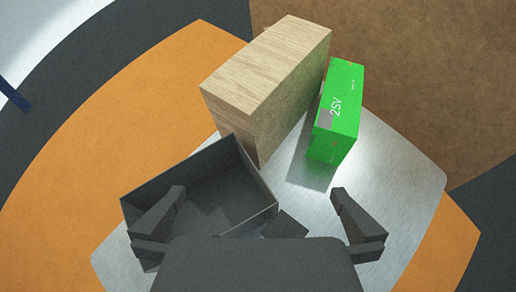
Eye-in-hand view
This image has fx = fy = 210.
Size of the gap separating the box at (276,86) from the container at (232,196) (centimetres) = 0.4 cm
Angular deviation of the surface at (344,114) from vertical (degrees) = 90°
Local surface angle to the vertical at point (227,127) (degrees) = 0°
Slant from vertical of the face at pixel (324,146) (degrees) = 0°
